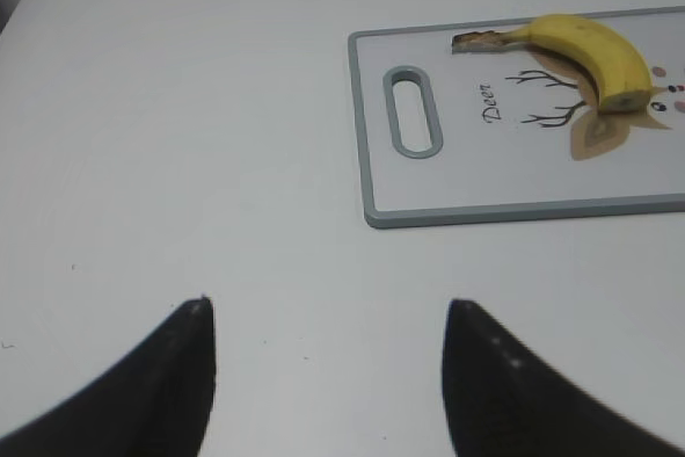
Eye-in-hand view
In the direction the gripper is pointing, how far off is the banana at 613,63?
35.6 cm
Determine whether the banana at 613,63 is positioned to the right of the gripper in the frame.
yes
